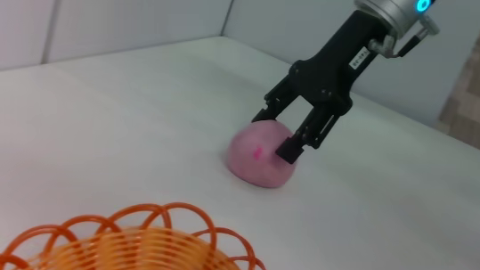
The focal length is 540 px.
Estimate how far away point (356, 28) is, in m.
0.469
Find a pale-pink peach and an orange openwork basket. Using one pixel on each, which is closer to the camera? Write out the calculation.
Pale-pink peach: at (253, 162), depth ≈ 47.3 cm
Orange openwork basket: at (125, 255), depth ≈ 31.3 cm
Depths: 31.3 < 47.3
Answer: orange openwork basket
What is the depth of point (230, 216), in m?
0.429
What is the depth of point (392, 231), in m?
0.495
